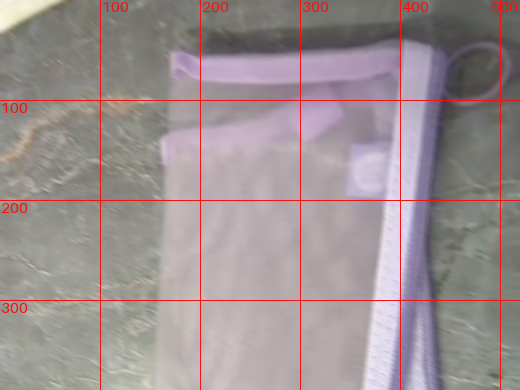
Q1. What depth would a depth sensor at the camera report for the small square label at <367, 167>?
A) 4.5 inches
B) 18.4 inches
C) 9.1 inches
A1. C)

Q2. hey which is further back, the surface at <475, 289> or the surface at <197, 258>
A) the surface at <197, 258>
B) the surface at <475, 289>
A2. A)

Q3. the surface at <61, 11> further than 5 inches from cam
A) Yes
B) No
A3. A)

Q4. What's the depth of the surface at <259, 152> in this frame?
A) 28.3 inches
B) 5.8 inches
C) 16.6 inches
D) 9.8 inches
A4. D)

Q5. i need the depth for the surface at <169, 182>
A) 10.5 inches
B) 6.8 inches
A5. A)

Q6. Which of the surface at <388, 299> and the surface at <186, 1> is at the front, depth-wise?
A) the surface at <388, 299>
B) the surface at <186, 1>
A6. A)

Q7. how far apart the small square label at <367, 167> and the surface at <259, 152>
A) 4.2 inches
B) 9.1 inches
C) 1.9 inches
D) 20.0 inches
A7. C)

